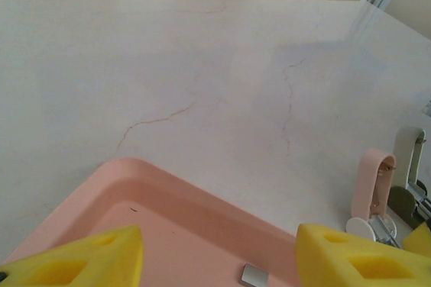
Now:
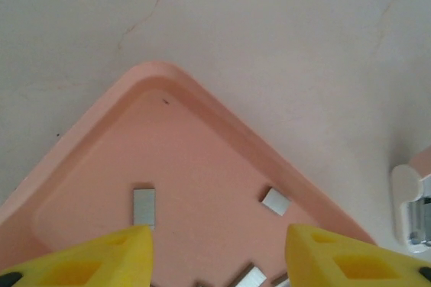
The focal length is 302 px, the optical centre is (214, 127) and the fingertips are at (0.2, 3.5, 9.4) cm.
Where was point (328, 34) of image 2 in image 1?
[250, 147]
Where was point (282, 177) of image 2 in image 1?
[253, 249]
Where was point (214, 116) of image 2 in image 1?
[176, 203]
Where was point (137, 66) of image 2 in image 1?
[110, 163]
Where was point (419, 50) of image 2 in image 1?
[318, 146]
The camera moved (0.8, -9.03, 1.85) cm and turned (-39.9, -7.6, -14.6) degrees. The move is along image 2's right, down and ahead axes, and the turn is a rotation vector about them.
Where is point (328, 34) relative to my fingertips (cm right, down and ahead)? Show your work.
Same point in image 1: (250, 147)
Lens distortion: small
Corrected for the turn = (250, 147) rotated by (39.9, 7.6, 14.6) degrees = (330, -75)
Parallax in y = -75 - 34 = -109 px
Pixels from centre = -75 - 127 = -202 px
Depth = (focal length · move down - pixels from centre · move ahead) / parallax = (302 · (-9.03) - (-202) · 1.85) / (-109) = (-2727.06 - (-373.7)) / (-109) = -2353.36 / (-109) = 21.6 cm
Right of the camera = (x - centre x) · depth / focal length = (328 - 214) · 21.6 / 302 = 8.2 cm
Down from the camera = (y - centre y) · depth / focal length = (34 - 127) · 21.6 / 302 = -6.7 cm
Offset = (right, down, depth) - fingertips = (8.2, -6.7, 21.6) - (0.2, 3.5, 9.4) = (8.0, -10.2, 12.2) cm
If I closed now, would that point be between the fingertips? no
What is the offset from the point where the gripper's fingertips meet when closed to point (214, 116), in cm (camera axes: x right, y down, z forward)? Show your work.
Same point in image 1: (176, 203)
Lens distortion: small
Corrected for the turn = (176, 203) rotated by (39.9, 7.6, 14.6) degrees = (226, -24)
Parallax in y = -24 - 116 = -140 px
Pixels from centre = -24 - 127 = -151 px
Depth = (focal length · move down - pixels from centre · move ahead) / parallax = (302 · (-9.03) - (-151) · 1.85) / (-140) = (-2727.06 - (-279.35)) / (-140) = -2447.71 / (-140) = 17.5 cm
Right of the camera = (x - centre x) · depth / focal length = (214 - 214) · 17.5 / 302 = 0.0 cm
Down from the camera = (y - centre y) · depth / focal length = (116 - 127) · 17.5 / 302 = -0.6 cm
Offset = (right, down, depth) - fingertips = (0.0, -0.6, 17.5) - (0.2, 3.5, 9.4) = (-0.2, -4.1, 8.1) cm
If I closed now, would that point be between the fingertips? no
